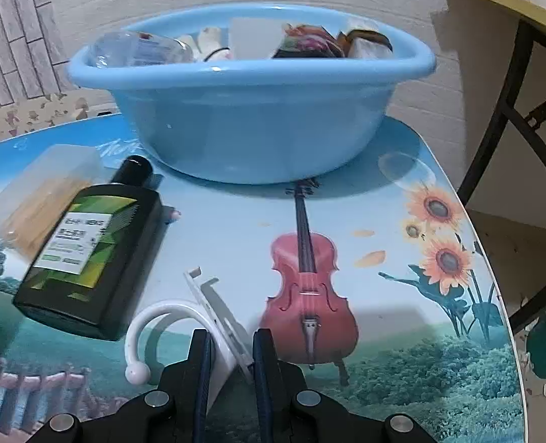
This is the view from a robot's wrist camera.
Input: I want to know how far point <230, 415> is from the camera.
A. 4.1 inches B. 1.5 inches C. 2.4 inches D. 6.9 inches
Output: A
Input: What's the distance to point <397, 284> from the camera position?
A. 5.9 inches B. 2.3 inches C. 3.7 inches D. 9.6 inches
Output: A
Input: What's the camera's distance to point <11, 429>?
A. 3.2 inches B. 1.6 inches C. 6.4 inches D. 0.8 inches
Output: A
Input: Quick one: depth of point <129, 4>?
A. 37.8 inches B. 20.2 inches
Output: B
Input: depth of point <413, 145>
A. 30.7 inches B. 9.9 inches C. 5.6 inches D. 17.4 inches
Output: B
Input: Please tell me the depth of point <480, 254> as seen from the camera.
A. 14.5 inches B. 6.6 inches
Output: B
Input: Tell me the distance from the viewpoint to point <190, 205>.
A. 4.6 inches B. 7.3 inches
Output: B
